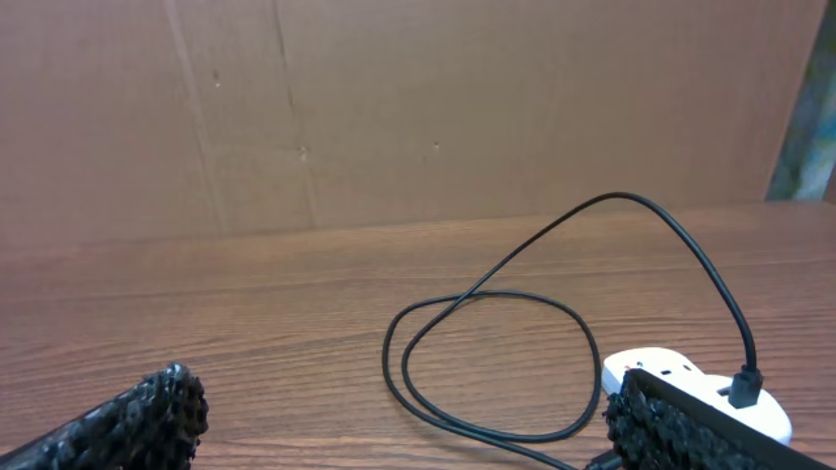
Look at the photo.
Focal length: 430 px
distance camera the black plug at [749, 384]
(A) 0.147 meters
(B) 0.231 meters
(B) 0.231 meters
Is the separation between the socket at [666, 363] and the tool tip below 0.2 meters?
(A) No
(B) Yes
(A) No
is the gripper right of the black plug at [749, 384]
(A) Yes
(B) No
(B) No
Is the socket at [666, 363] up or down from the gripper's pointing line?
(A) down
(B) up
(A) down
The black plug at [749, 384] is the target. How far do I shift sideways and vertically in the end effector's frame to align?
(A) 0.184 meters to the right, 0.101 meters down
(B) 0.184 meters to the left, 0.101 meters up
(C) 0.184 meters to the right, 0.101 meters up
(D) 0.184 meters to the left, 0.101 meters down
(A) 0.184 meters to the right, 0.101 meters down
